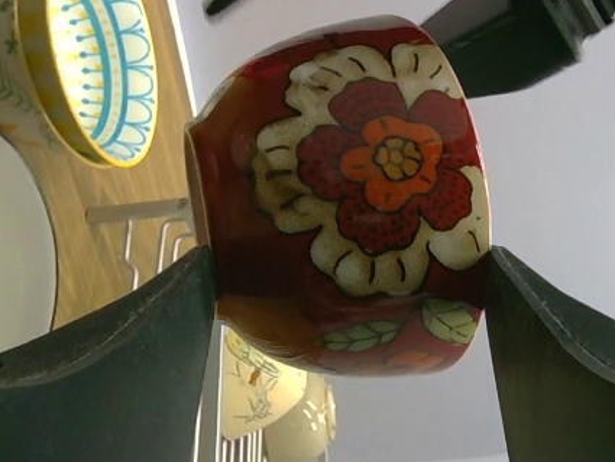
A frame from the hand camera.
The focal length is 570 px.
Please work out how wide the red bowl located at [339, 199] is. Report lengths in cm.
approx. 7.5 cm

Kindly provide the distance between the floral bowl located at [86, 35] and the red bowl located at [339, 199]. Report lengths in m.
approx. 0.274 m

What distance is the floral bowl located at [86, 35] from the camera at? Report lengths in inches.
approx. 13.2 in

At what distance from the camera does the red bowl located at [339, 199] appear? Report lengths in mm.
approx. 135 mm

